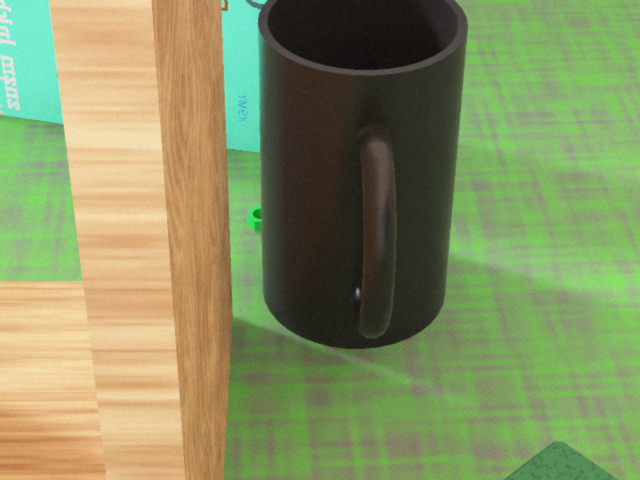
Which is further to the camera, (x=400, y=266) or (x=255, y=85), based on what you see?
(x=255, y=85)

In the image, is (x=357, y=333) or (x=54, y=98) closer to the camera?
(x=357, y=333)

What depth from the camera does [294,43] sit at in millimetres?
471

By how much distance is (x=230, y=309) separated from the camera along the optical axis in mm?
480

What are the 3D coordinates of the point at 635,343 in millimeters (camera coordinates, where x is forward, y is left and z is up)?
(488, -110, -36)

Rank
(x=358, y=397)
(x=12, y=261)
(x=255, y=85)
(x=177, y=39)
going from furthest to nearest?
(x=255, y=85)
(x=12, y=261)
(x=358, y=397)
(x=177, y=39)

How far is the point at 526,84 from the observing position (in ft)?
2.04

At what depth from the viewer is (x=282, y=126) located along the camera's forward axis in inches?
17.37

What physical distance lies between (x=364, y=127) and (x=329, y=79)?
1.8 cm

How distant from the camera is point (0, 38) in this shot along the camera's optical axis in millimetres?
573

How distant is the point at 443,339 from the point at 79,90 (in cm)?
27.4

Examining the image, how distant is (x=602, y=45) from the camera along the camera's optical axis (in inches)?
25.62

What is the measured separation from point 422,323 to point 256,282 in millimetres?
65

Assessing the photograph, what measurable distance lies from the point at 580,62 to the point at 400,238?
0.22m

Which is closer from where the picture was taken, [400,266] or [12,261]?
[400,266]

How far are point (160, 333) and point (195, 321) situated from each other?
0.171ft

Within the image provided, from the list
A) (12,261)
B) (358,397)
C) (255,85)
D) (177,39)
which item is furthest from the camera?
(255,85)

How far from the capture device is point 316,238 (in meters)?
0.46

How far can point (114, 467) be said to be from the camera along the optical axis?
0.954 ft

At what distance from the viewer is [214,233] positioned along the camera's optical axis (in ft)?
1.28

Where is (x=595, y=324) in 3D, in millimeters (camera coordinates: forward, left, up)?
(495, -98, -30)

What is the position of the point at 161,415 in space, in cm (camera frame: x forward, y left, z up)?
(28.2, 3.2, -3.5)

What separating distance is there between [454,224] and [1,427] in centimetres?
19.7
